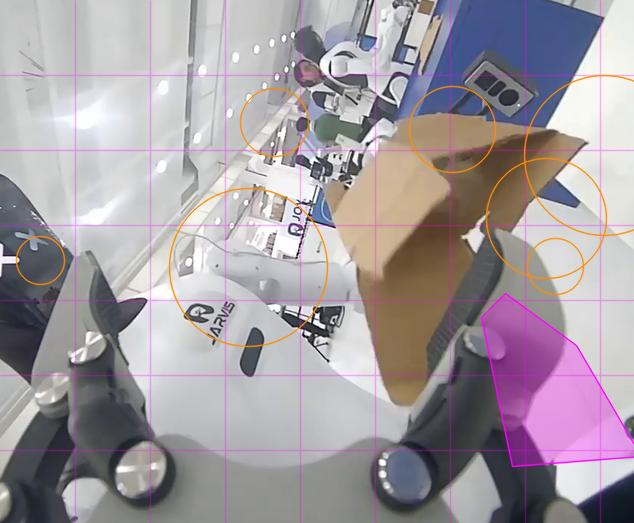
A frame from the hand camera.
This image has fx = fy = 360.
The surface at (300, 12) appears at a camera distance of 23 feet.
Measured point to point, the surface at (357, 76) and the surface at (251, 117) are 17 feet apart.
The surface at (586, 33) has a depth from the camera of 4 feet.
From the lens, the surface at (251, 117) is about 23 feet away.
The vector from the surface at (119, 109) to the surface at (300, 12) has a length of 16 feet.
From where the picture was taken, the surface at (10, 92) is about 9 feet away.
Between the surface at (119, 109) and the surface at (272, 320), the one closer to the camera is the surface at (272, 320).
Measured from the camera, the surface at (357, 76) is 7 feet away.
